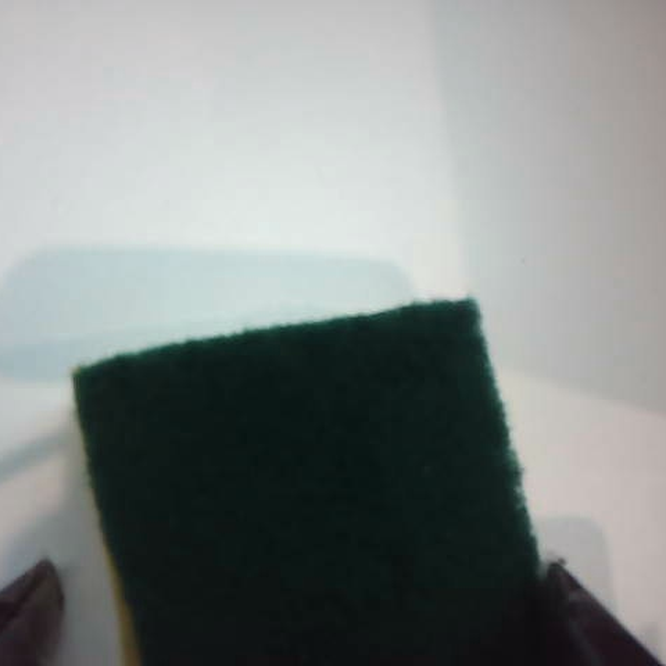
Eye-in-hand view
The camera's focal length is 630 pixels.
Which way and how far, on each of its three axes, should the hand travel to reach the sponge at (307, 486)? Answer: 0.001 metres to the right, 0.012 metres up, 0.009 metres forward
